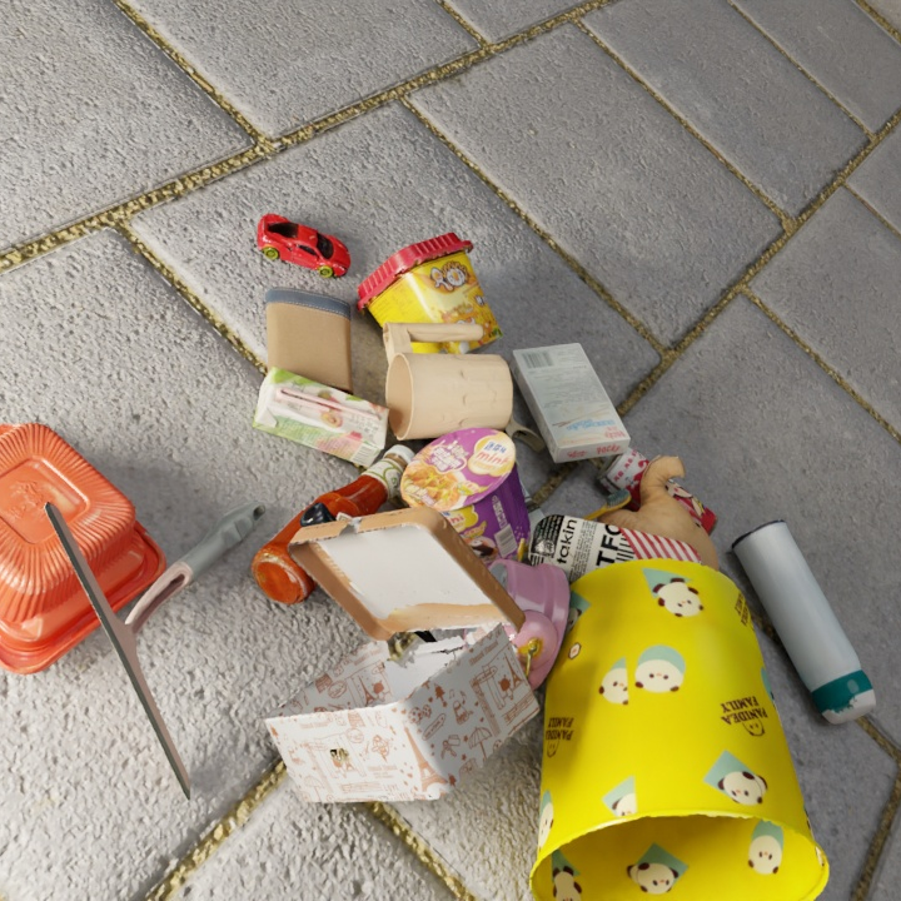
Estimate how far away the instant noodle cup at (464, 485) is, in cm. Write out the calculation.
Endpoints: (400, 493), (525, 494)
True size ≈ 11.7 cm
Apparent size = √((525 − 400)² + (494 − 493)²) = 125 px
Focal length ≈ 1150 px
Depth = focal length × true size / apparent size = 1150 × 11.7 / 125 = 107.6 cm
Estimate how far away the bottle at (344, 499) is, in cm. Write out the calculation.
Endpoints: (263, 593), (409, 448)
True size ≈ 18.5 cm
Apparent size = √((409 − 263)² + (593 − 448)²) = 206 px
Depth = focal length × true size / apparent size = 1150 × 18.5 / 206 = 103.3 cm
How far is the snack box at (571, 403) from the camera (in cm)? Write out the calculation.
Endpoints: (542, 346), (594, 458)
True size ≈ 13.6 cm
Apparent size = √((594 − 542)² + (458 − 346)²) = 123 px
Depth = focal length × true size / apparent size = 1150 × 13.6 / 123 = 127.2 cm
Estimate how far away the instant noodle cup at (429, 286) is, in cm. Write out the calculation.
Endpoints: (359, 311), (476, 273)
True size ≈ 12.9 cm
Apparent size = √((476 − 359)² + (311 − 273)²) = 123 px
Depth = focal length × true size / apparent size = 1150 × 12.9 / 123 = 120.6 cm
